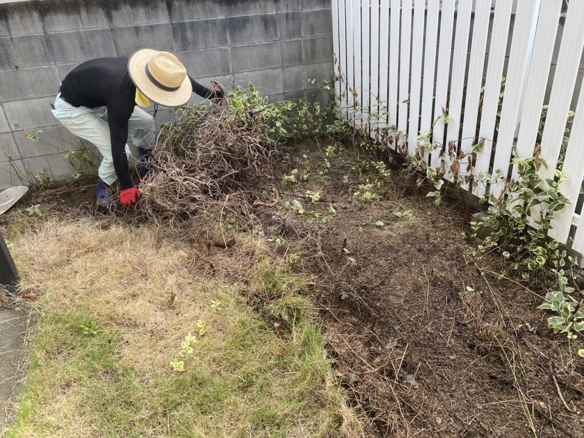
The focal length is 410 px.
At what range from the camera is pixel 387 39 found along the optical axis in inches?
135

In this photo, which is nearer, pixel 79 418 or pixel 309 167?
pixel 79 418

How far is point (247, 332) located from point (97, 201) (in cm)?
215

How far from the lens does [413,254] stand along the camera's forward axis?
2.68m

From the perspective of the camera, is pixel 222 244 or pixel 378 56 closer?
pixel 222 244

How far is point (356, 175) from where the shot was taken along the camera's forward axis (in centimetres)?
373

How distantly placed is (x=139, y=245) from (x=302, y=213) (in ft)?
4.11

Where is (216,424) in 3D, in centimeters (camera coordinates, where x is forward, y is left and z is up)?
(184, 34, -91)

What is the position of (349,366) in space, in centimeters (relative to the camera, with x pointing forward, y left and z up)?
(204, -29, -73)

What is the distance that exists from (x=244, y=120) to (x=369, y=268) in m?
1.69

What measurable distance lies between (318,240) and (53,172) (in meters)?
2.83

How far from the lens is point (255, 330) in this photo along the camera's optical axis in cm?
230

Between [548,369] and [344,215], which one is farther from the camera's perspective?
[344,215]

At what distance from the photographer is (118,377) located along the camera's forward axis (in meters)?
2.09

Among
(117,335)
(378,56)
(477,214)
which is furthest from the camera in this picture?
(378,56)

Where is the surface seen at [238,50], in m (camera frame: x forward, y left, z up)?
(4.04, 0.53, 1.64)

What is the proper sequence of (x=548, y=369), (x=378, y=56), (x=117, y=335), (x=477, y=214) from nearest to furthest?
(x=548, y=369) → (x=117, y=335) → (x=477, y=214) → (x=378, y=56)

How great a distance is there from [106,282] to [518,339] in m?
2.44

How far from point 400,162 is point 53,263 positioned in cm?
292

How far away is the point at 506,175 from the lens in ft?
8.25

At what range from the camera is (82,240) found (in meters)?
3.13

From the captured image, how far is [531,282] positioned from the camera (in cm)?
232

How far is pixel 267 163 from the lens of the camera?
371 centimetres
